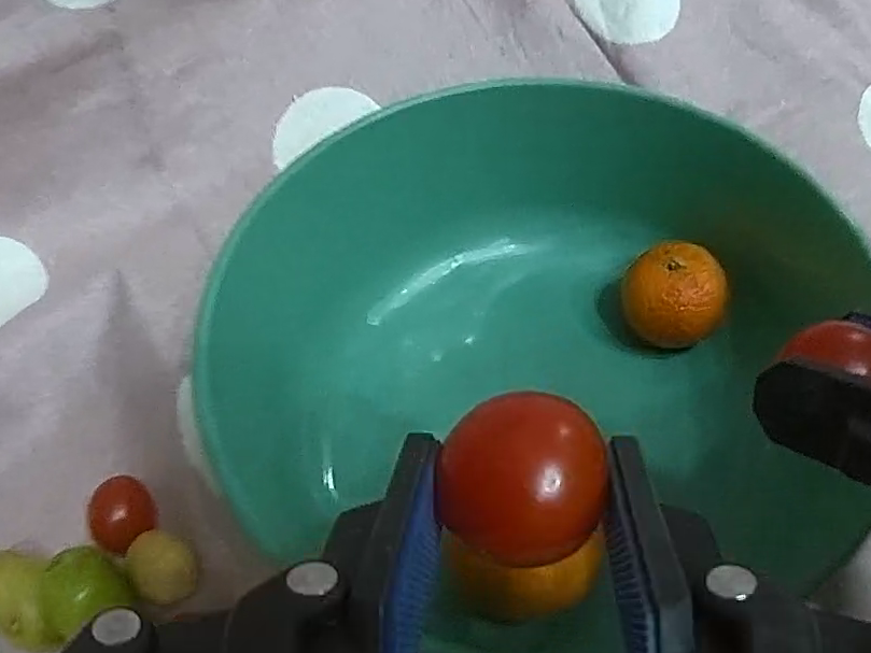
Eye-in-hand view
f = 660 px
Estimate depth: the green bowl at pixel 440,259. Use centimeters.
27 cm.
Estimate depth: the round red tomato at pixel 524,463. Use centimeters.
10 cm.
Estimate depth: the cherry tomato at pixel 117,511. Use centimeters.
19 cm.
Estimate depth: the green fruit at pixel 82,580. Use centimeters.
16 cm.
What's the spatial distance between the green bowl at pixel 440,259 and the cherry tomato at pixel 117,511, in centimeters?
16 cm.
